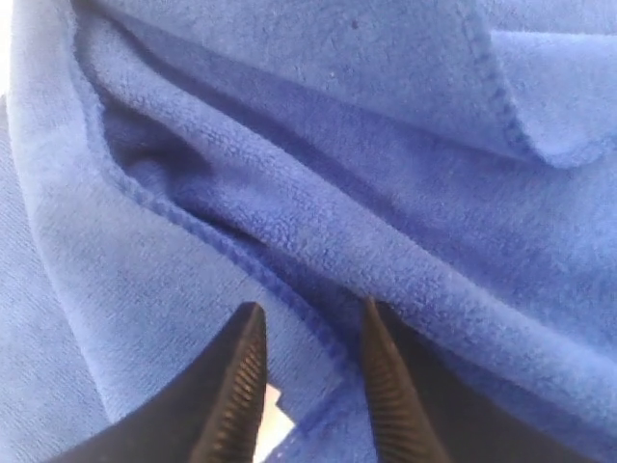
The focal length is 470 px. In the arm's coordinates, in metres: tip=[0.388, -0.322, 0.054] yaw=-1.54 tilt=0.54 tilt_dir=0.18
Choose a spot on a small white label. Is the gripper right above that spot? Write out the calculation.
Small white label: at (272, 424)
Where the gripper would land: (313, 336)
Offset right in the image ≈ -0.011 m
Offset up in the image ≈ -0.023 m
Image right, in the arm's axes = (cos(yaw), sin(yaw)) = (cos(-1.54), sin(-1.54)) = (0.031, -1.000)
Image up, in the arm's axes = (-sin(yaw), cos(yaw)) = (1.000, 0.031)
Move = offset right × image right + offset up × image up = -0.011 × (0.031, -1.000) + (-0.023) × (1.000, 0.031) = (-0.023, 0.010) m
Goal = tip + move = (0.388, -0.322) + (-0.023, 0.010) = (0.365, -0.312) m
Distance to move = √((-0.023)² + 0.010²) = 0.025 m
Lined up (within 0.02 m)? 0.025 ≥ 0.02, so no
